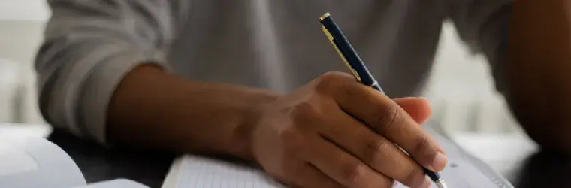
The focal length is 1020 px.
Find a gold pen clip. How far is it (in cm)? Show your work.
Position in the image: (336, 48)
Opposite edges: (320, 17), (358, 80)
Size in the image = √((358 − 320)² + (80 − 17)²) = 74 px
Real size ≈ 4.9 cm
Distance from the camera = focal length × real size ÷ size in the image = 1020 × 4.9 ÷ 74 = 67.5 cm
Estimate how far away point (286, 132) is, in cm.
69.2
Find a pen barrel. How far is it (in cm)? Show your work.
Position in the image: (349, 53)
Opposite edges: (324, 17), (380, 91)
Size in the image = √((380 − 324)² + (91 − 17)²) = 93 px
Real size ≈ 6.1 cm
Distance from the camera = focal length × real size ÷ size in the image = 1020 × 6.1 ÷ 93 = 66.9 cm
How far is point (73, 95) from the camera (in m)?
0.842
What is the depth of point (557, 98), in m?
0.939
